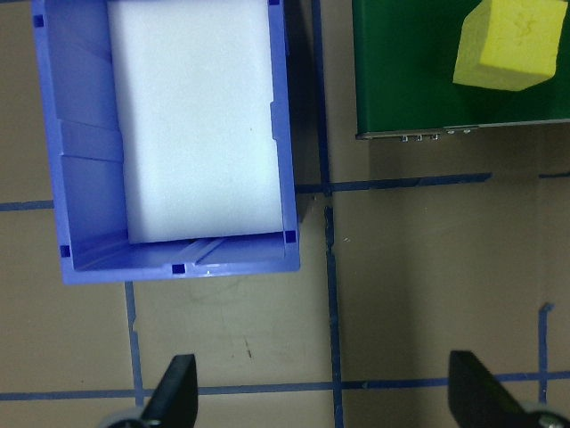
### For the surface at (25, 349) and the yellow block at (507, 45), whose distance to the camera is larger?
That's the surface at (25, 349).

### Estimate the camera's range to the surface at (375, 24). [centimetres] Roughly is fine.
38 centimetres.

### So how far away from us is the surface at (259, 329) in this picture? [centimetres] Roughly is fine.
The camera is 49 centimetres from the surface at (259, 329).

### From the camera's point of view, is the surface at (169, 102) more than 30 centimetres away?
Yes.

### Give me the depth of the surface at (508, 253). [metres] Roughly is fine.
0.47 metres.

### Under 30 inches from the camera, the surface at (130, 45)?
Yes.

